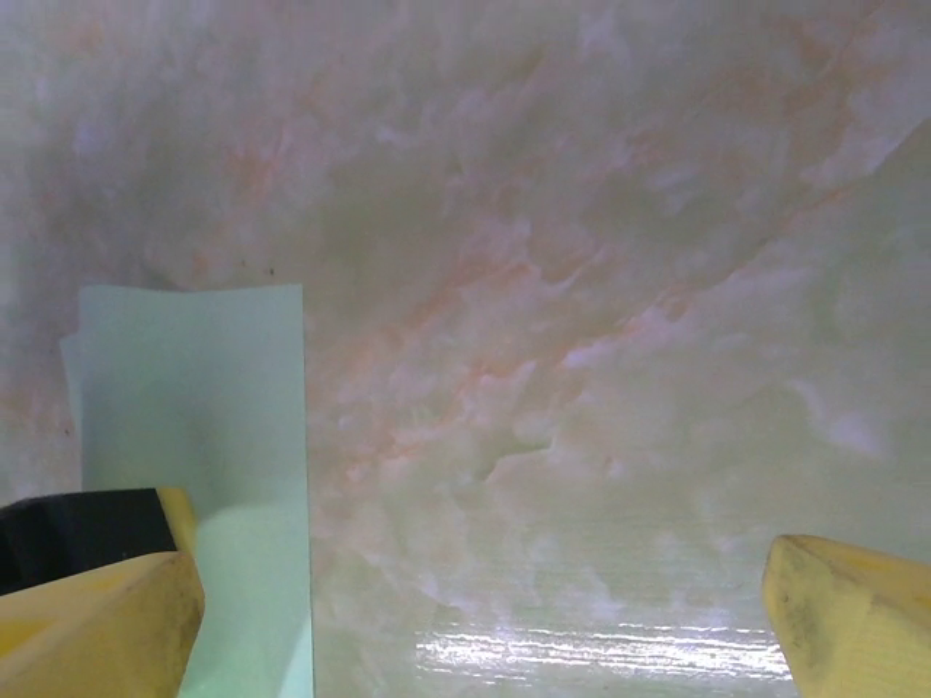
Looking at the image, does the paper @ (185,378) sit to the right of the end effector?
No.
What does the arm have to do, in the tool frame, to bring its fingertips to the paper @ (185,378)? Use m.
It's 0.131m to the left, 0.048m down and 0.159m forward.
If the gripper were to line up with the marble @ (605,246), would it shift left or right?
It's right for the marble @ (605,246).
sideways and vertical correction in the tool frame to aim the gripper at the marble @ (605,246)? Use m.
Move 0.041m to the right and 0.027m up.
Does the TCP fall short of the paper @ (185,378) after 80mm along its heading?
Yes.
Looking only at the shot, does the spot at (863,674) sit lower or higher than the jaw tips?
In the shot, the spot at (863,674) appears lower than the jaw tips.
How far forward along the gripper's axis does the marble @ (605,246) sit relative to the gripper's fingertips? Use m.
It's 0.107m.
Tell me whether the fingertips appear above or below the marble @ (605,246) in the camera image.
In the camera image, the fingertips are below the marble @ (605,246).
